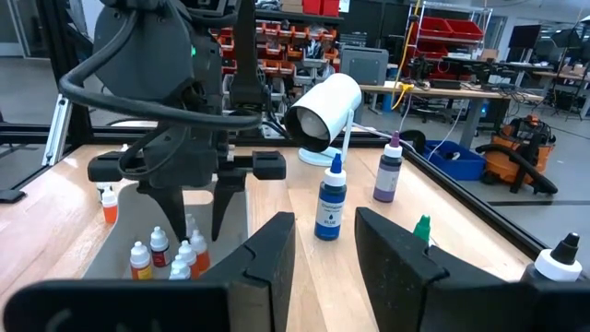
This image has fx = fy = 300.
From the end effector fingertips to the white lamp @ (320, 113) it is 42.3 cm.
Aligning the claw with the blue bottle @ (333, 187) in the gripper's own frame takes 3.2 cm right and 9.2 cm down.
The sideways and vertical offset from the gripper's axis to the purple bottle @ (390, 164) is 13.1 cm right and 10.0 cm down.
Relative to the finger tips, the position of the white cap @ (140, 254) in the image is lower.
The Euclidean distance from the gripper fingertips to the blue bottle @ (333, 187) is 24.8 cm.
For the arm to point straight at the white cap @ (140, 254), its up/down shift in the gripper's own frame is 12.5 cm down.
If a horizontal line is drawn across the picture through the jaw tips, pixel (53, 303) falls below it.
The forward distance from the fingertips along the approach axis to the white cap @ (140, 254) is 14.4 cm.
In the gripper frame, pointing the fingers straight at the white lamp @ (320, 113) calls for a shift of 2.9 cm right and 4.0 cm down.
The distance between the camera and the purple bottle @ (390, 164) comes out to 45.5 cm.
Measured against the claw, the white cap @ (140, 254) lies left.
